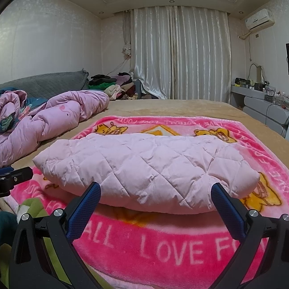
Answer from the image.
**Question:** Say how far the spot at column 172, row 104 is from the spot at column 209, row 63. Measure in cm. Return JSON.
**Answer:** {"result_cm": 186}

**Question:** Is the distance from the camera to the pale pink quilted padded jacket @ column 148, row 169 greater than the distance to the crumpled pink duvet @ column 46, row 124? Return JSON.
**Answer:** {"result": false}

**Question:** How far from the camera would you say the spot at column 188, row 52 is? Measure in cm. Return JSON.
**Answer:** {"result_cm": 227}

